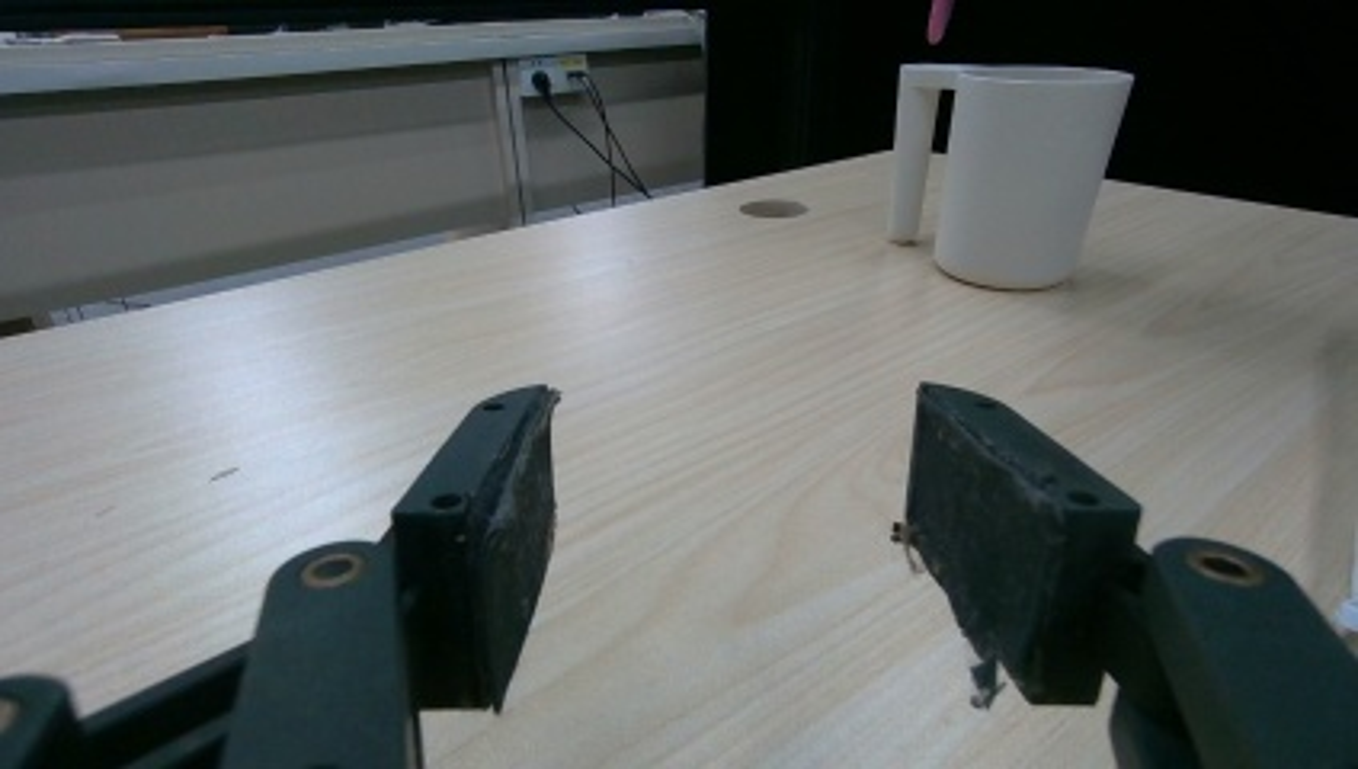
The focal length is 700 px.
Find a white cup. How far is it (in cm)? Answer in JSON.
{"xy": [1036, 113], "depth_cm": 30.2}
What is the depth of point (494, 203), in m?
1.618
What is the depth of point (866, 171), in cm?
59.7
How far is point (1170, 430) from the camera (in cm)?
23.8
